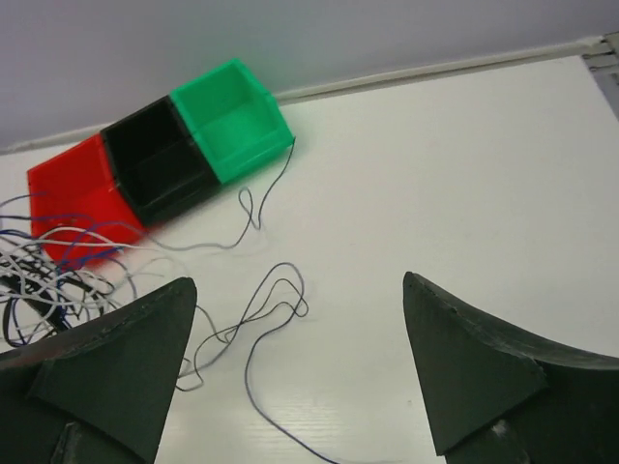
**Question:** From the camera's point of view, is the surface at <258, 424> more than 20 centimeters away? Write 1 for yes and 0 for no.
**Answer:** 1

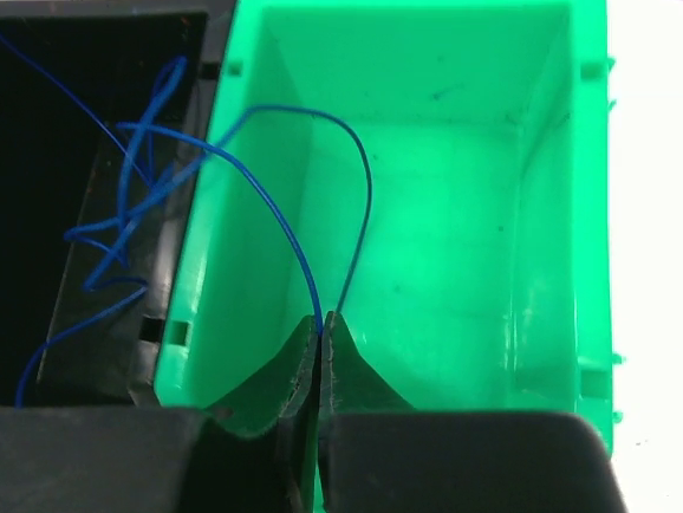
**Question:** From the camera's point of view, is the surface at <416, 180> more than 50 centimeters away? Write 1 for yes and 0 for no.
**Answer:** 0

